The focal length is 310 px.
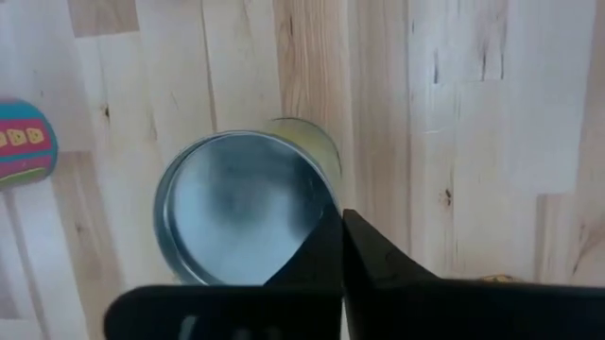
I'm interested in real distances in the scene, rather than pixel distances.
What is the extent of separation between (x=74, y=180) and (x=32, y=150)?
1.11 inches

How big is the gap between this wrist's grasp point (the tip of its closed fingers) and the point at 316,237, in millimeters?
29

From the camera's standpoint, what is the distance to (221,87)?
179 millimetres

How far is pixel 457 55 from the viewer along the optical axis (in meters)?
0.164

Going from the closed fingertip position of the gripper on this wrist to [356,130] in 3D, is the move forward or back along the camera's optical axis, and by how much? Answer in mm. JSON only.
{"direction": "forward", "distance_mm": 69}

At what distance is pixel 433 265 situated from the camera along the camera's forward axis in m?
0.193

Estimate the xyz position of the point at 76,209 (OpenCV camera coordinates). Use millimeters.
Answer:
(-158, 26, 206)

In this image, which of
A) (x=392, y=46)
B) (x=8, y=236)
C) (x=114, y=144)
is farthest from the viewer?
(x=8, y=236)

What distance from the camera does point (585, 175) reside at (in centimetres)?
17.3

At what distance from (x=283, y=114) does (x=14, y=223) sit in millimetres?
207

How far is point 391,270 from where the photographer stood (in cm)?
6.4

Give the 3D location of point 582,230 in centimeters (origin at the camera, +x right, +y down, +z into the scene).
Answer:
(16.3, 3.6, 18.0)

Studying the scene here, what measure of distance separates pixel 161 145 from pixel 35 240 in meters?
0.123

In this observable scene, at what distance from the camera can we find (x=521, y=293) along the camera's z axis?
0.034 m

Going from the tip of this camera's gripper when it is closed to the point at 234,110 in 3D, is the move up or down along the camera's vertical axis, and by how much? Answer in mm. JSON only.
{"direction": "up", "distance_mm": 54}

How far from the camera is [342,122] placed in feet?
0.583

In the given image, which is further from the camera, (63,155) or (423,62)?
(63,155)

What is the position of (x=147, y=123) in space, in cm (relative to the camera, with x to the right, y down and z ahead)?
(-9.9, -2.9, 18.8)

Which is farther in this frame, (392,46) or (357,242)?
(392,46)

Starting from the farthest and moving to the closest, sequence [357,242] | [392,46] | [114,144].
1. [114,144]
2. [392,46]
3. [357,242]

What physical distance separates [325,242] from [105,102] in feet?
0.591

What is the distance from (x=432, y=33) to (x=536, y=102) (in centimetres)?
6.9

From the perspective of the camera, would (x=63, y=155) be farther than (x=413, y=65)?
Yes

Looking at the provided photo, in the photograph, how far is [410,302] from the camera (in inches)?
1.82

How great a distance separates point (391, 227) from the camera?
190 millimetres

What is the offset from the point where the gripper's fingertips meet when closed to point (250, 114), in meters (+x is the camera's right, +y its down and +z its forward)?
(-0.045, -0.051, 0.072)

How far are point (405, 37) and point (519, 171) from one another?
10.1cm
